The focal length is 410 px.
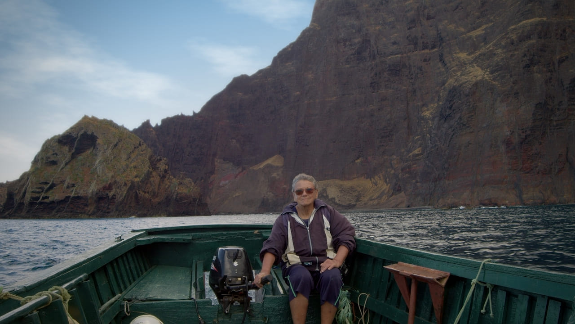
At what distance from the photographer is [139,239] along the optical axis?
566 centimetres

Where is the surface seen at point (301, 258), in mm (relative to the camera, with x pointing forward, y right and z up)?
(3799, 132, -893)

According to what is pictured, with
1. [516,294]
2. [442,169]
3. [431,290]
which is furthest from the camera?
[442,169]

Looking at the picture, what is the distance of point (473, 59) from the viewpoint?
227ft

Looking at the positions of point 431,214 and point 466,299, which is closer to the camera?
point 466,299

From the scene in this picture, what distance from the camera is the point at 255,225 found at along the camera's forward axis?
22.2 ft

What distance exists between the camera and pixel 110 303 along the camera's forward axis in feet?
12.5

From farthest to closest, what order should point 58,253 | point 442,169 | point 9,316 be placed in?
1. point 442,169
2. point 58,253
3. point 9,316

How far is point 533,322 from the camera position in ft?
8.06

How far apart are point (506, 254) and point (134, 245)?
467 inches

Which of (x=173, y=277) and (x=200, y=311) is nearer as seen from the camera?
(x=200, y=311)

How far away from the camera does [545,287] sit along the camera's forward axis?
236 cm

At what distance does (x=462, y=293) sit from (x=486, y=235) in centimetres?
1849

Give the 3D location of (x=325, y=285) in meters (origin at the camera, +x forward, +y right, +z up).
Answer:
(3.56, 0.33, -1.08)

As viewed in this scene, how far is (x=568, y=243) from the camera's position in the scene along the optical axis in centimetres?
1548

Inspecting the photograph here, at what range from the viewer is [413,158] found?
79812mm

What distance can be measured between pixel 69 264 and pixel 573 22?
74028mm

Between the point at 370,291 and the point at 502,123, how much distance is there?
65.0m

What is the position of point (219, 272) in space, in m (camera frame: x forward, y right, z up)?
(3.76, -0.62, -1.01)

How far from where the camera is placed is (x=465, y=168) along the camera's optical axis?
208ft

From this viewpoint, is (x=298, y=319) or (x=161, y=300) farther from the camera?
(x=161, y=300)

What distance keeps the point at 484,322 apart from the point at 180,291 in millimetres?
3355

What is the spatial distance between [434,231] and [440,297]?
21.4 metres
